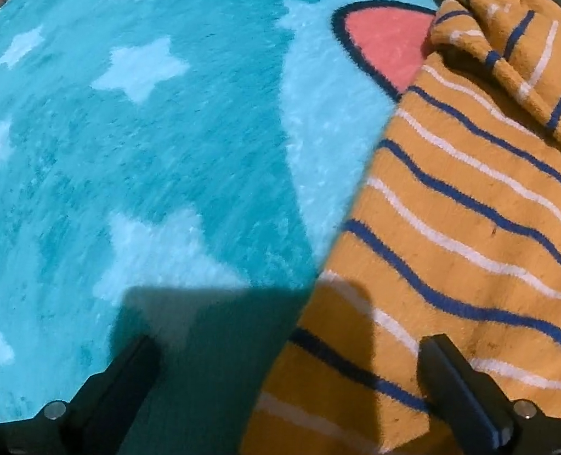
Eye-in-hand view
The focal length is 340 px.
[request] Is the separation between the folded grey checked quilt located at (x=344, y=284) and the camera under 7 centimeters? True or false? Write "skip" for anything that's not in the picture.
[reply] skip
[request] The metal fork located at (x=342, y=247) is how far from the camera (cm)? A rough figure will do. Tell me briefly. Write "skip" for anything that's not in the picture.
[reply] skip
[request] depth from camera for the spot at pixel (x=209, y=339)
Give it in cm. A rough figure will do. Use a full sentence.
[reply] Measured from the camera, the spot at pixel (x=209, y=339) is 12 centimeters away.
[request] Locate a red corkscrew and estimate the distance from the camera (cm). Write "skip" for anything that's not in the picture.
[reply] skip
[request] Length of the straight line joining the turquoise star-patterned blanket located at (x=119, y=160) and the spot at pixel (x=357, y=419) (cm)? A rough figure will do. Use a full sentence. Write "skip" for anything that's not in the picture.
[reply] Going straight from the turquoise star-patterned blanket located at (x=119, y=160) to the spot at pixel (x=357, y=419) covers 15 centimeters.
